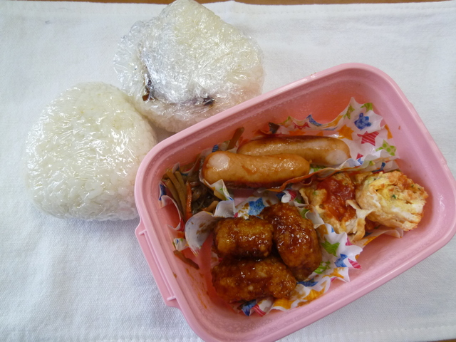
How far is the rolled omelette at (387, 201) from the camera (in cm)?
21.6
